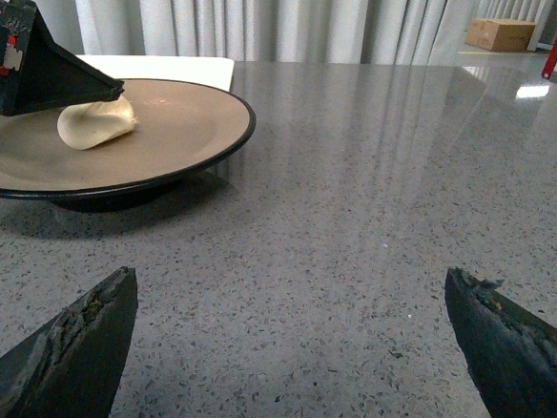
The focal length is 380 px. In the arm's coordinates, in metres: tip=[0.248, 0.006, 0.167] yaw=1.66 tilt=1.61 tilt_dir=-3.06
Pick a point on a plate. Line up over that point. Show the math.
Plate: at (191, 126)
Where the gripper would land: below the image
Gap right in the image ~ -0.059 m
Gap up in the image ~ 0.233 m
Image right, in the arm's axes = (cos(yaw), sin(yaw)) = (cos(1.66), sin(1.66)) = (-0.089, 0.996)
Image up, in the arm's axes = (-sin(yaw), cos(yaw)) = (-0.996, -0.089)
Move = gap right * image right + gap up * image up = -0.059 * (-0.089, 0.996) + 0.233 * (-0.996, -0.089) = (-0.227, -0.080) m
Target = tip + move = (0.248, 0.006) + (-0.227, -0.080) = (0.021, -0.074) m
Distance to move = sqrt((-0.227)**2 + (-0.080)**2) = 0.241 m
Lined up to begin with (within 0.02 m)? 0.241 >= 0.02, so no
